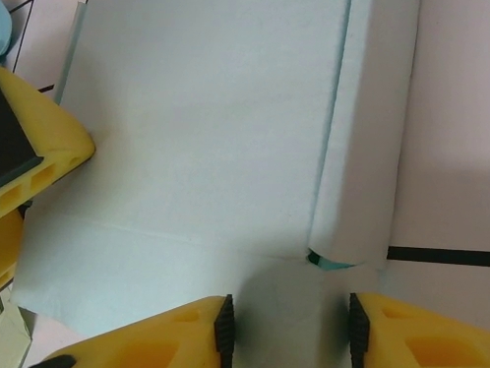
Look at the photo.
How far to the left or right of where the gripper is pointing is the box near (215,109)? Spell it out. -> Two centimetres to the left
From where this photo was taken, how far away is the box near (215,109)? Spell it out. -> Twelve centimetres
